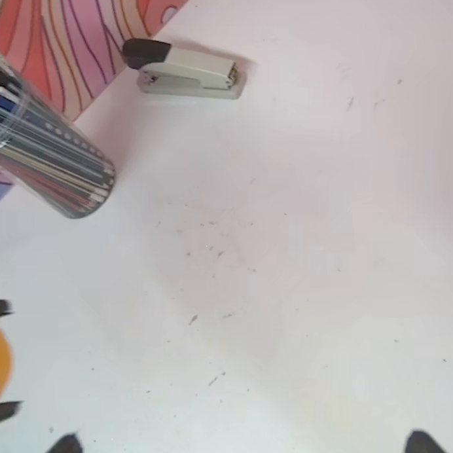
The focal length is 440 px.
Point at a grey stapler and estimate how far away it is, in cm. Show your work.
Position in the image: (178, 71)
Opposite edges: (125, 63), (241, 75)
Span in pixels = √((241 − 125)² + (75 − 63)²) = 117 px
True span ≈ 14.4 cm
Distance from the camera = focal length × true span / span in pixels = 440 × 14.4 / 117 = 54.2 cm
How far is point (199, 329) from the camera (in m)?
0.408
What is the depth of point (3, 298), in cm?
50.6
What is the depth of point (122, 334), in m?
0.433
